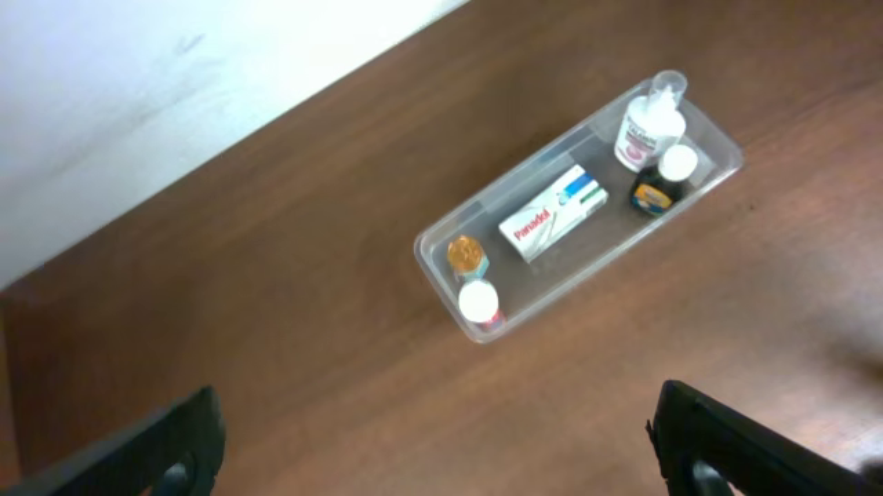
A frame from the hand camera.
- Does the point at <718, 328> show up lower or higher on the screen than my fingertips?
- higher
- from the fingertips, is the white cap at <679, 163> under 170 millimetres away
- no
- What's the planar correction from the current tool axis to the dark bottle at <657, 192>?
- right 224 millimetres, down 80 millimetres
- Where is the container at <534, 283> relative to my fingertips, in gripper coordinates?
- right 108 millimetres, down 198 millimetres, forward 389 millimetres
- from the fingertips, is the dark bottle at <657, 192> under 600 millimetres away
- yes
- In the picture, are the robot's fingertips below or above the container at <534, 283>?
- below
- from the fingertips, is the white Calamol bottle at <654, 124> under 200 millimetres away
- no
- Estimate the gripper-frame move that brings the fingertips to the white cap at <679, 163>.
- right 223 millimetres, down 40 millimetres, forward 343 millimetres
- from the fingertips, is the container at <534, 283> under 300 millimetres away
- no
